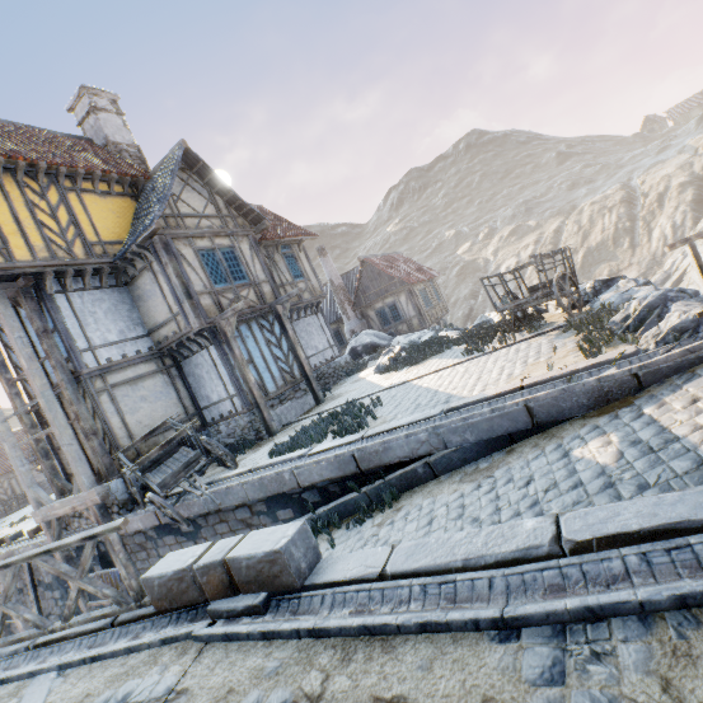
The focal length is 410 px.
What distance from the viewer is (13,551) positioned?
1431 cm

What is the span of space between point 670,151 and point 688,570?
80534mm

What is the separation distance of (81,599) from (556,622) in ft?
48.0

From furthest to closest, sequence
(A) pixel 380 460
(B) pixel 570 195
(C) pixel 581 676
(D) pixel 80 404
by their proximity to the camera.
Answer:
(B) pixel 570 195, (D) pixel 80 404, (A) pixel 380 460, (C) pixel 581 676

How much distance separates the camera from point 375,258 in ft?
91.4

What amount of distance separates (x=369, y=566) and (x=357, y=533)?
350cm

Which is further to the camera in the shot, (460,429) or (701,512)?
(460,429)

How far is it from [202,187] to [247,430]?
8.60 meters

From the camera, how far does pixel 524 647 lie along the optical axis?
2.37m

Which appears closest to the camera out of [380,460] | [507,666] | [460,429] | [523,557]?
[507,666]

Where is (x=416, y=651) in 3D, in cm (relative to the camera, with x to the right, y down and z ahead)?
(43, 192, 271)

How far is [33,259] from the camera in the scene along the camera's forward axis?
1102 cm

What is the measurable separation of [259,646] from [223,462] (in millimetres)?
7700

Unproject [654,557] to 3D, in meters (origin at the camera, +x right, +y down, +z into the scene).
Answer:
(1.81, 1.23, 2.41)

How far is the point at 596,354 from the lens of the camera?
19.8 feet

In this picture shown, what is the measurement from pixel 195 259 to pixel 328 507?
905 centimetres

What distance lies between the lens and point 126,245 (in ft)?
41.7

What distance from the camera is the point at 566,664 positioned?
217 centimetres

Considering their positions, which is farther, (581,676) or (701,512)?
(701,512)

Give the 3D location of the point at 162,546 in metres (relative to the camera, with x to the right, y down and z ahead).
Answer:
(-4.86, 4.99, 11.05)

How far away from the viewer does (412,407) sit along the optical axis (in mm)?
8613

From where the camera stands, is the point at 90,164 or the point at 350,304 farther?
the point at 350,304

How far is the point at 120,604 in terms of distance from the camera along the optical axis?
198 inches
